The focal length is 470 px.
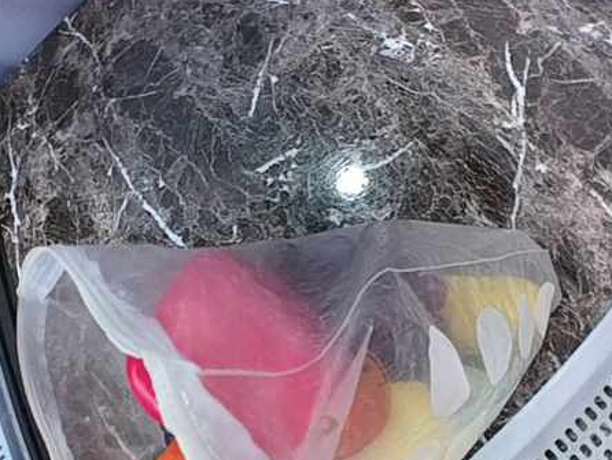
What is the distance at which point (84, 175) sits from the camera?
45.6 centimetres

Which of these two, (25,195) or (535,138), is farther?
(25,195)

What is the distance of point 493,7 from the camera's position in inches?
14.15

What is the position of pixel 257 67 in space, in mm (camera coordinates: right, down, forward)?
(-44, -151, 418)

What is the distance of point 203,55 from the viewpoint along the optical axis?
44.5cm

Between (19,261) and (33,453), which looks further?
(19,261)

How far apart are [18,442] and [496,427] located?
0.453m

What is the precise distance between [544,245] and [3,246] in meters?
0.552

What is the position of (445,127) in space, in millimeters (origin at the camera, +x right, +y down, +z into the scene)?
(107, -79, 346)

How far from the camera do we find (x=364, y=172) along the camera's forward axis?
0.357 metres

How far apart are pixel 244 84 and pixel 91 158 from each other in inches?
7.29

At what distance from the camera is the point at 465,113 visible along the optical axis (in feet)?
1.128

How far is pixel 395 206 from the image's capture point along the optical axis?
1.117 ft

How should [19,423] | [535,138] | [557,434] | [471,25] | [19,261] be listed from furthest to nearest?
[19,261] > [19,423] > [471,25] > [535,138] > [557,434]

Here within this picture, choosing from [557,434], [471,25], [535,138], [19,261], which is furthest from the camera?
[19,261]

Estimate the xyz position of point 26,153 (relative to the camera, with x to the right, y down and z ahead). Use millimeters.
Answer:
(-342, -99, 504)

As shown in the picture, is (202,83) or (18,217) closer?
(202,83)

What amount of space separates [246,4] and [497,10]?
0.814 feet

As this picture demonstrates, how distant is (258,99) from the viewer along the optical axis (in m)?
0.408

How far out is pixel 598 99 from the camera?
31.1 centimetres

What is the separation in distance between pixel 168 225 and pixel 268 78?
0.160m

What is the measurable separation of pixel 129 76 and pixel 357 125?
271 mm

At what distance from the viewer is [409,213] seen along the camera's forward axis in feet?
1.101
